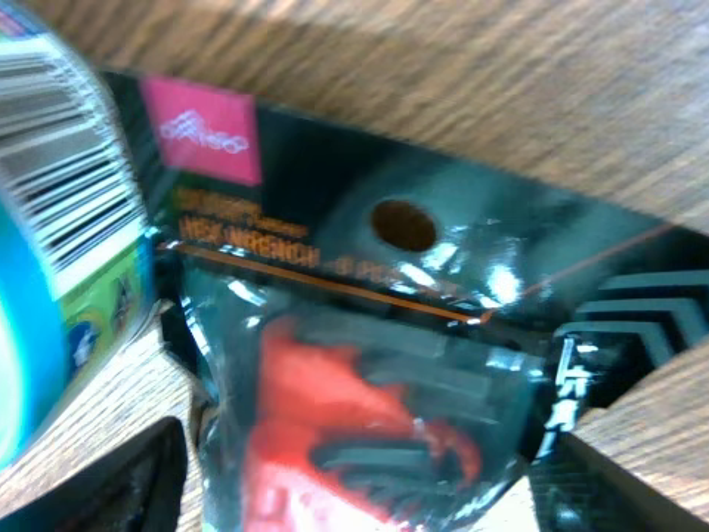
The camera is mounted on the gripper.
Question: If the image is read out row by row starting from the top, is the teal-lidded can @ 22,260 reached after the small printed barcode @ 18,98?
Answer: yes

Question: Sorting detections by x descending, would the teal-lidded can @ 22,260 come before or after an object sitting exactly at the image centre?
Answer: after

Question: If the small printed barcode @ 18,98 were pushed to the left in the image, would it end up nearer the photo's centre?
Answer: no

